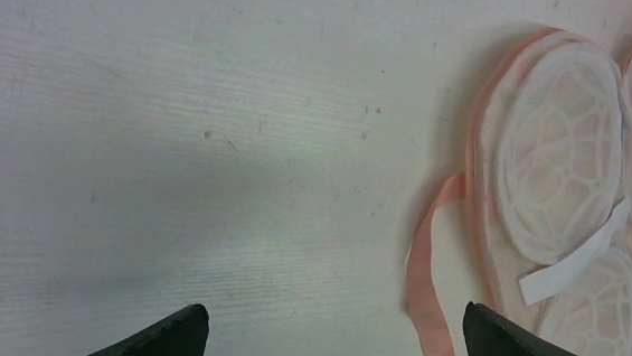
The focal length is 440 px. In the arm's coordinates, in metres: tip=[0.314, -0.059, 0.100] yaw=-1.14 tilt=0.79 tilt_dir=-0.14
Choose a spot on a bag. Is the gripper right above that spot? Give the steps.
Bag: pixel (558, 176)
Spot straight below the gripper: (263, 250)
Gap right in the image ≈ 0.216 m
Gap up in the image ≈ 0.033 m
Image right, in the arm's axes = (cos(yaw), sin(yaw)) = (cos(-1.14), sin(-1.14)) = (0.418, -0.909)
Image up, in the arm's axes = (-sin(yaw), cos(yaw)) = (0.909, 0.418)
Move = gap right × image right + gap up × image up = 0.216 × (0.418, -0.909) + 0.033 × (0.909, 0.418) = (0.120, -0.183) m
New position = tip + move = (0.314, -0.059) + (0.120, -0.183) = (0.434, -0.242) m
Length of the move = √(0.120² + (-0.183)²) = 0.219 m
Lined up (within 0.02 m)? 0.219 ≥ 0.02, so no
